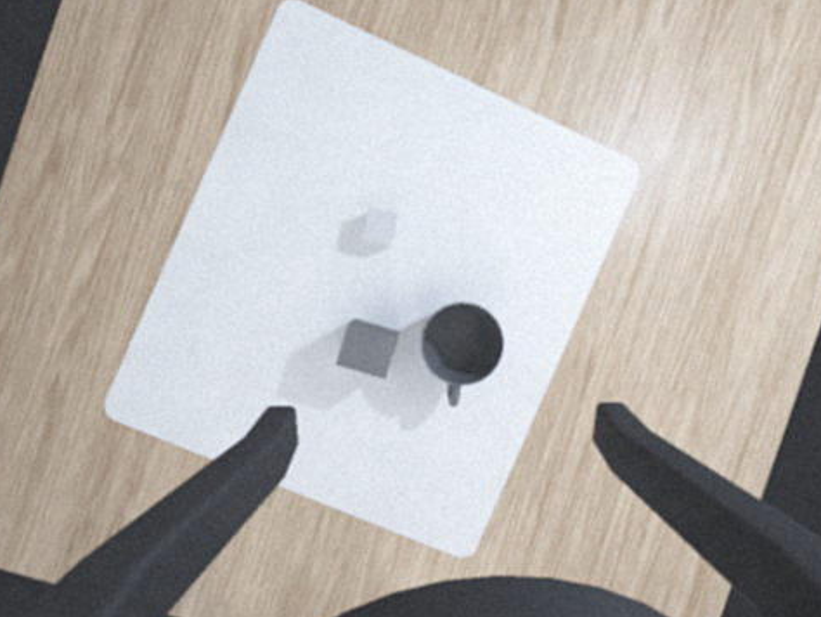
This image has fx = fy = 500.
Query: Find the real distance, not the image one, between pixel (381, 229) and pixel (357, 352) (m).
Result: about 0.129 m
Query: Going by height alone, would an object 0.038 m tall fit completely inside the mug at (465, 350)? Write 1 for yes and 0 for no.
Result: 1
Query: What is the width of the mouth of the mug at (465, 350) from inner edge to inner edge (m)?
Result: about 0.080 m
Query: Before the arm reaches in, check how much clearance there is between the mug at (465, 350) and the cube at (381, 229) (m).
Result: about 0.082 m
